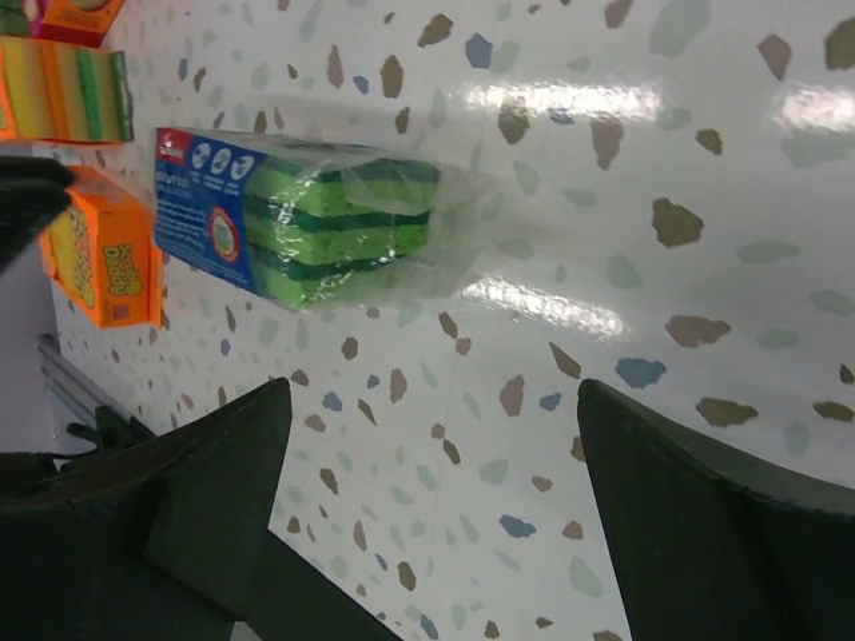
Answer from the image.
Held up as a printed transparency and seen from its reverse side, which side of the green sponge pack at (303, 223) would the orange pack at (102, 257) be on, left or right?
Right
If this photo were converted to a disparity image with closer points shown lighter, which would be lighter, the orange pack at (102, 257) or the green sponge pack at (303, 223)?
The green sponge pack
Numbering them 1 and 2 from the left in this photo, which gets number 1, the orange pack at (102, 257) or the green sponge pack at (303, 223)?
The orange pack
